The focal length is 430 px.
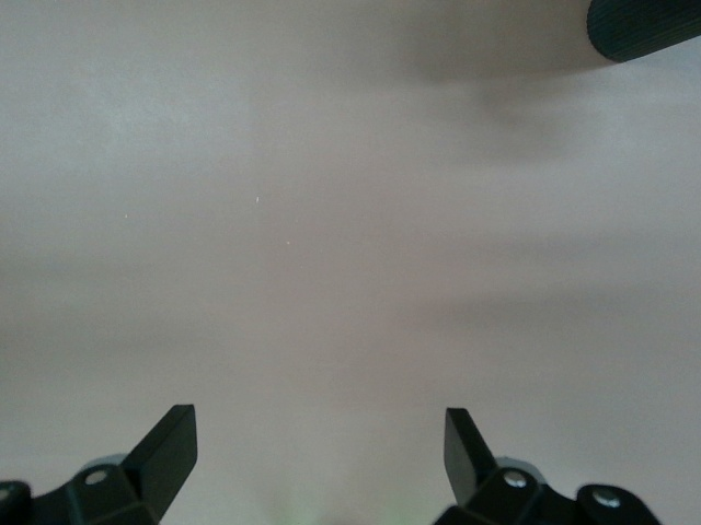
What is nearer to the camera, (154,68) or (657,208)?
(154,68)

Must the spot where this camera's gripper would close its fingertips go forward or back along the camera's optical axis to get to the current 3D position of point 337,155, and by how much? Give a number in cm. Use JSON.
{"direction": "forward", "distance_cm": 36.2}

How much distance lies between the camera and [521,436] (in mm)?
618

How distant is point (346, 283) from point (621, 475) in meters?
0.510

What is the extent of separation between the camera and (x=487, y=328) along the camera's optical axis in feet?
1.896

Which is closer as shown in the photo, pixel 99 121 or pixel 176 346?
pixel 99 121

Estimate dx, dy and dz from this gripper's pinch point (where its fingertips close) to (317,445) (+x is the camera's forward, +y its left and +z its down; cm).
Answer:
(45.8, 4.2, 20.8)

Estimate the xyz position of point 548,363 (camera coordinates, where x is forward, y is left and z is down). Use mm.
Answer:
(590, -273, 139)

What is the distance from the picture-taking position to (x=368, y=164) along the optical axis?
20.78 inches

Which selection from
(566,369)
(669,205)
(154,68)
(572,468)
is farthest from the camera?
(572,468)

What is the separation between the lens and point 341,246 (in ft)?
1.812

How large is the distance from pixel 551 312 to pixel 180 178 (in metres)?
0.518

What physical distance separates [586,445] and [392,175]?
0.489 meters

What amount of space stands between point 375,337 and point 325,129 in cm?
28.0

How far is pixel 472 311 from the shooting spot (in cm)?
57.2

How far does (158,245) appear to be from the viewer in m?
0.552

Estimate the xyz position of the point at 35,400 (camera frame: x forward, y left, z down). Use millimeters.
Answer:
(606, 458, 198)

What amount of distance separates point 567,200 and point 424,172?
18.8 centimetres

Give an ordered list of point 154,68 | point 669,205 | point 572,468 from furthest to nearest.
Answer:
point 572,468, point 669,205, point 154,68

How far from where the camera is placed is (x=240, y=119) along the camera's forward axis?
0.516m

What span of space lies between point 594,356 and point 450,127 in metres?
0.373

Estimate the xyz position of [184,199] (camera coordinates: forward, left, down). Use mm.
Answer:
(538, 215, -82)

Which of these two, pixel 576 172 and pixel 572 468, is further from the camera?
pixel 572 468

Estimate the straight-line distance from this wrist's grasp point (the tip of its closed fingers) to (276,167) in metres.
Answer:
0.416

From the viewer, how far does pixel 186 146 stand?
20.59 inches

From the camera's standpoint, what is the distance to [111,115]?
1.688 feet

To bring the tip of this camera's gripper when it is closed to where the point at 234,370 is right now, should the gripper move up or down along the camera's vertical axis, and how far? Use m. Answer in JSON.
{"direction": "down", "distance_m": 0.089}
